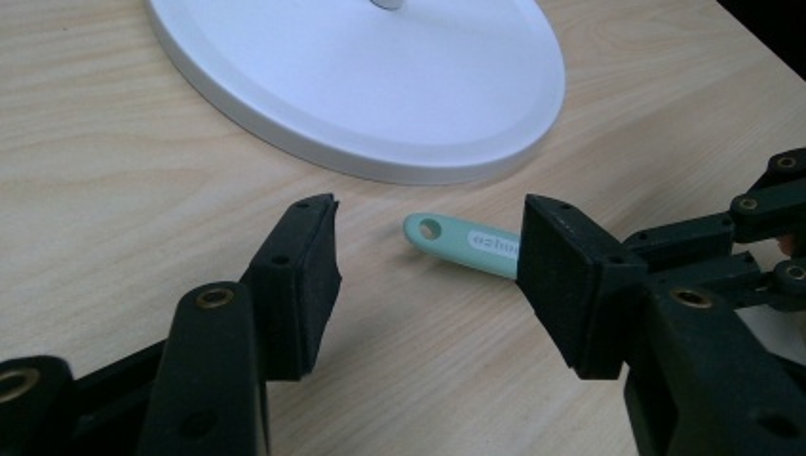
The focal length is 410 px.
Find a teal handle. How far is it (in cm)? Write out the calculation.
Pixel: (466, 242)
Edge pixels: (456, 261), (468, 221)
Span in the image = sqrt((468 - 456)**2 + (261 - 221)**2) = 42 px
Actual span ~ 1.5 cm
Depth = focal length * actual span / span in the image = 410 * 1.5 / 42 = 14.6 cm
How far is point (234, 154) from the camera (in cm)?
14.9
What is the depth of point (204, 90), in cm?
15.3
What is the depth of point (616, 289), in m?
0.07
